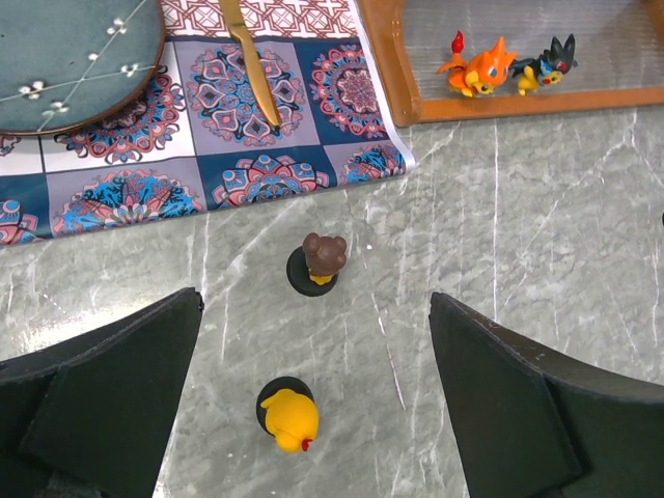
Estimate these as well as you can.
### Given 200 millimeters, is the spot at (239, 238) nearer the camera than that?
no

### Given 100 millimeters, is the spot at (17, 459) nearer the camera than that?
yes

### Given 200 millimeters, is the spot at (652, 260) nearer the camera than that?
no

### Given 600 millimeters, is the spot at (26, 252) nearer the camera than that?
yes

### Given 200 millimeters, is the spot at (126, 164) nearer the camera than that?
no

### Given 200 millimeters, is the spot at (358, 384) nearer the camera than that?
no

